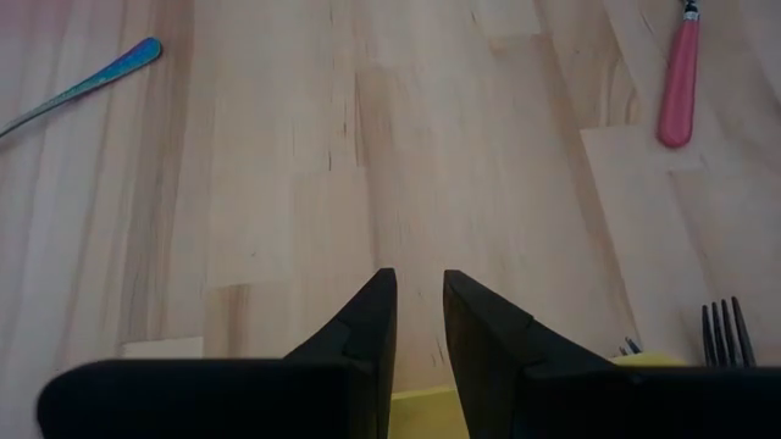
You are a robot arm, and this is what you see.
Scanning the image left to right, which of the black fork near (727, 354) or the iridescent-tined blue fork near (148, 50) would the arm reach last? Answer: The black fork
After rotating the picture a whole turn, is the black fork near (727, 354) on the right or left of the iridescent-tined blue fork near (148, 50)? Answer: Right
